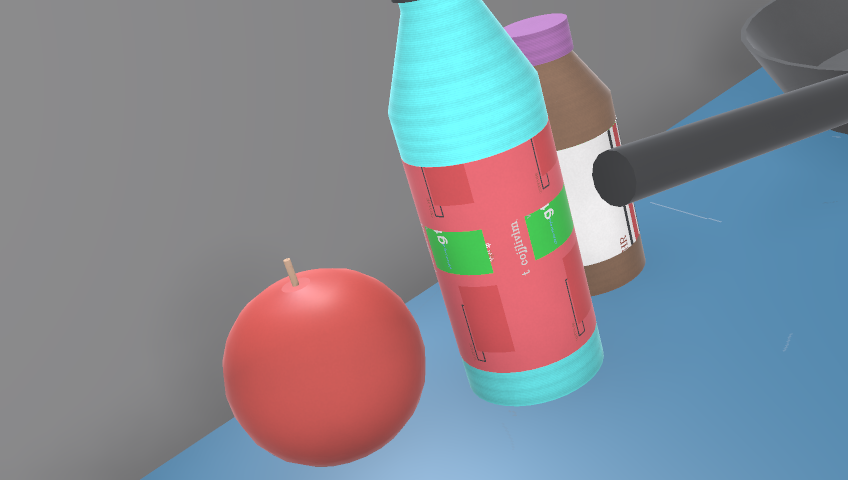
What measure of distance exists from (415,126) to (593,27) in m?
0.23

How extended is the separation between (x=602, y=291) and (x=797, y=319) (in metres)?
0.09

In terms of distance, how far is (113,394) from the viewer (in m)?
0.38

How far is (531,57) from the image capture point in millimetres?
399

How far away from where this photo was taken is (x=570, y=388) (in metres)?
0.37

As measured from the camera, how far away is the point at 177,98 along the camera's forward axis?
0.38 metres

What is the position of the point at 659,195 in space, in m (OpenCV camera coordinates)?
(0.120, -0.023, 0.504)

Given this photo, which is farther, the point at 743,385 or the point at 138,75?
the point at 138,75

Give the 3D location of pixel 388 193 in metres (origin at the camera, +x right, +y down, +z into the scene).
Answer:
(-0.016, -0.021, 0.457)

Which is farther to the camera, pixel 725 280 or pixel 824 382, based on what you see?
pixel 725 280

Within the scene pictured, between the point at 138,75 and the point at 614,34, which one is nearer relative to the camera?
the point at 138,75

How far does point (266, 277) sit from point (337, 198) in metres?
0.05

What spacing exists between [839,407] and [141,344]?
0.25 meters

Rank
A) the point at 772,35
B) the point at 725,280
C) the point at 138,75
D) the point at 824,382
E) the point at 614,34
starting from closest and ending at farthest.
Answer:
the point at 824,382 < the point at 138,75 < the point at 725,280 < the point at 614,34 < the point at 772,35

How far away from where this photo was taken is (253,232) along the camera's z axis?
413 millimetres

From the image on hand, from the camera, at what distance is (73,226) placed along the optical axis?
1.194 ft

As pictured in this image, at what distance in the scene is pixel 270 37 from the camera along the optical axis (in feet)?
1.33

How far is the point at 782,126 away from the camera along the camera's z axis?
1.350 ft

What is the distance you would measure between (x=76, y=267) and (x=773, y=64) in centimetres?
35.4

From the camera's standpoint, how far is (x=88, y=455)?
14.94 inches

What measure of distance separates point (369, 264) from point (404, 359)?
0.384 ft

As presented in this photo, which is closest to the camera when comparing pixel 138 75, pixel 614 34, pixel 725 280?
pixel 138 75

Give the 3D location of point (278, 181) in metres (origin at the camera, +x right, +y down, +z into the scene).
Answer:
(-0.061, -0.025, 0.418)
